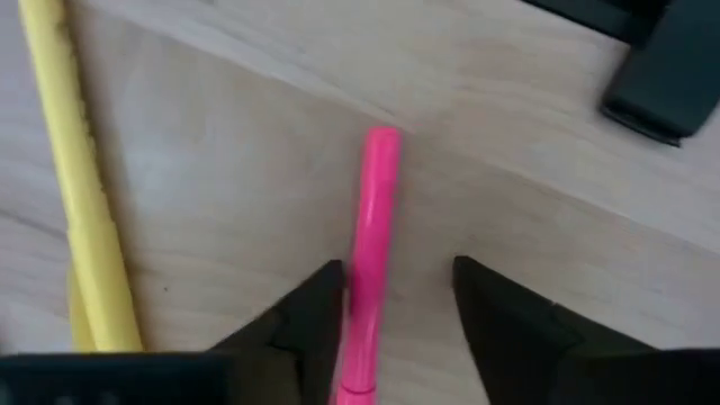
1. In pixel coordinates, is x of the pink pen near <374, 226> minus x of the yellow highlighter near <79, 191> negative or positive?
positive
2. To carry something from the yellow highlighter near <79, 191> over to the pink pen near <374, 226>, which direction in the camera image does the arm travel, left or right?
right
